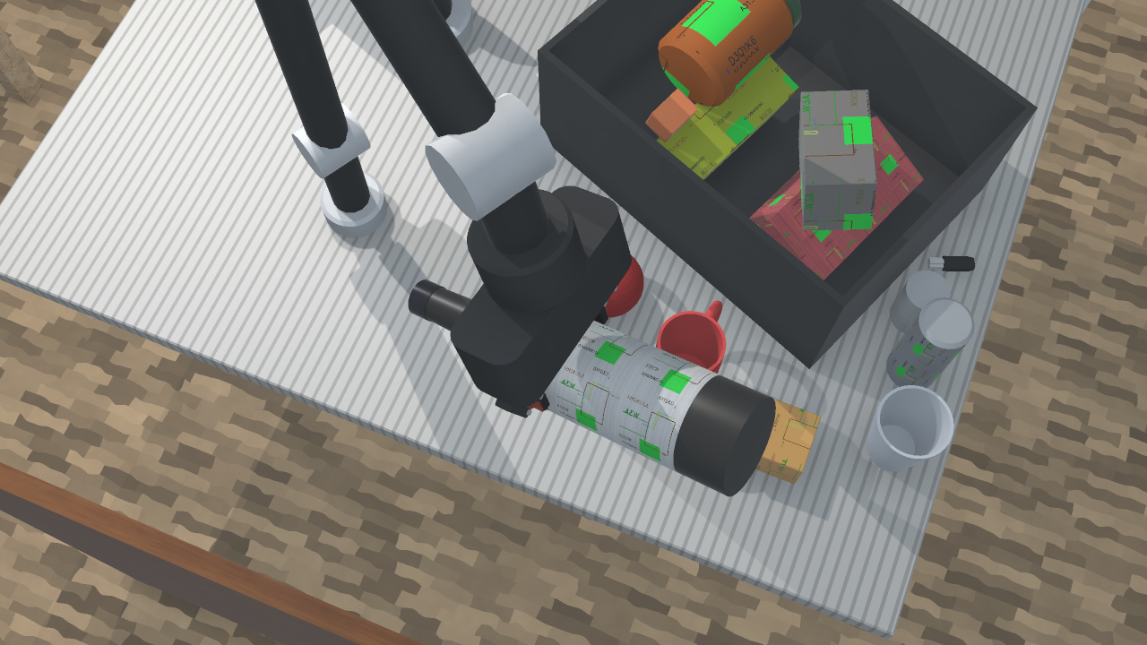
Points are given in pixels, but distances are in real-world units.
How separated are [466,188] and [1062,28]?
1.02m

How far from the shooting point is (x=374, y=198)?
1.29m

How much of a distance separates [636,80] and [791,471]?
0.50m

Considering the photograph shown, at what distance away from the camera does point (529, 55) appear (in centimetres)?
140.1

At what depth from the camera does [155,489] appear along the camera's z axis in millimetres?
2120

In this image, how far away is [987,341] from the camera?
2230mm

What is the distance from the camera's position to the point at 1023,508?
2.11 m

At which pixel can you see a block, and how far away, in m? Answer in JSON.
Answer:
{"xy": [671, 115], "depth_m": 1.194}

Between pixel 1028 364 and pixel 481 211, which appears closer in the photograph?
pixel 481 211

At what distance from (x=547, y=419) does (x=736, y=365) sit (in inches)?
8.15

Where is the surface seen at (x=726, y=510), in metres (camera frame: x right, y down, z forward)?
(0.154, 0.189, 1.200)

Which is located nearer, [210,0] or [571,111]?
[571,111]

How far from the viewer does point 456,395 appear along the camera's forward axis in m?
1.25

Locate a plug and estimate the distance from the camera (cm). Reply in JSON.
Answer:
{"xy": [952, 263], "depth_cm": 129.0}

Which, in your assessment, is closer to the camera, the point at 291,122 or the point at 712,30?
the point at 712,30

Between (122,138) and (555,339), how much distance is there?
0.78 metres

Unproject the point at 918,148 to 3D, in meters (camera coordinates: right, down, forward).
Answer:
(0.392, -0.198, 1.353)

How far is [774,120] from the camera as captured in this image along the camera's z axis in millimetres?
1366

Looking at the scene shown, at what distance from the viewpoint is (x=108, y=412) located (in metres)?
2.17
